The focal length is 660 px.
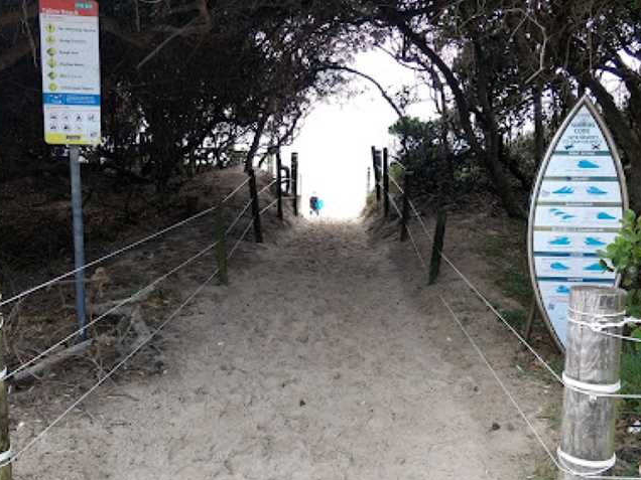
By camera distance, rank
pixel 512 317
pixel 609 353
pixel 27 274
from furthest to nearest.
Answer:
pixel 27 274 → pixel 512 317 → pixel 609 353

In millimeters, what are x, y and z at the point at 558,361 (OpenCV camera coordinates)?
(1726, 885, 4764)

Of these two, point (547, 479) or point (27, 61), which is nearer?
point (547, 479)

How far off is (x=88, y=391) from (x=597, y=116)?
12.7 ft

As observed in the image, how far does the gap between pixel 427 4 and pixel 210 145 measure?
5.76m

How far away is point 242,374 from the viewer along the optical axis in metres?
4.90

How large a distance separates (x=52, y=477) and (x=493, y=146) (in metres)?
6.82

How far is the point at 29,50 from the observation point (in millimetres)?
5046

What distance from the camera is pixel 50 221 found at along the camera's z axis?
350 inches

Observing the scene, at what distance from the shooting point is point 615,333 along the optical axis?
2.87m

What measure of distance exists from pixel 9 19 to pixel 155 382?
9.40 ft

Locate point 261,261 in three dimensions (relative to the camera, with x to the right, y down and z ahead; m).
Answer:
(-0.73, 0.26, 8.09)

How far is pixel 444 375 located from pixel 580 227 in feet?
4.71

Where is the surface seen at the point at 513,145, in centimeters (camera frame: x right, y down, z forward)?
(326, -160, 1123)

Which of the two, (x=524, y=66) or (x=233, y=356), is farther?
(x=524, y=66)

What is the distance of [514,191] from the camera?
394 inches

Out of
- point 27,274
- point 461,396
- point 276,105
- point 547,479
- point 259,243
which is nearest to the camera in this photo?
point 547,479

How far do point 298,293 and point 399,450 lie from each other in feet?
10.2

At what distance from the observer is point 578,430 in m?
2.93

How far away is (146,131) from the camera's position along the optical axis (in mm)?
10412

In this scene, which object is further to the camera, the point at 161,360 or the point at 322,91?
the point at 322,91

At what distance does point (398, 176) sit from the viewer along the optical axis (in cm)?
1373

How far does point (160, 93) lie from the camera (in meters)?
8.99
